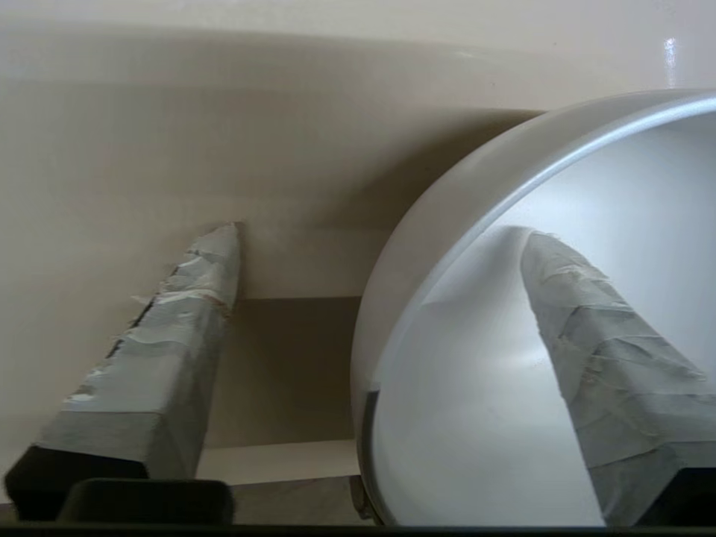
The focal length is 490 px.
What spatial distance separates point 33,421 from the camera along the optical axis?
0.472 ft

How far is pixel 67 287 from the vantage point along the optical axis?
0.448ft

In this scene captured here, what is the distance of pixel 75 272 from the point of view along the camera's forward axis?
0.446ft

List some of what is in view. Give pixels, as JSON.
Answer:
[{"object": "dish", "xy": [670, 195]}, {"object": "counter", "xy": [51, 187]}]

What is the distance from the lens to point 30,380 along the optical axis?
14.0 centimetres
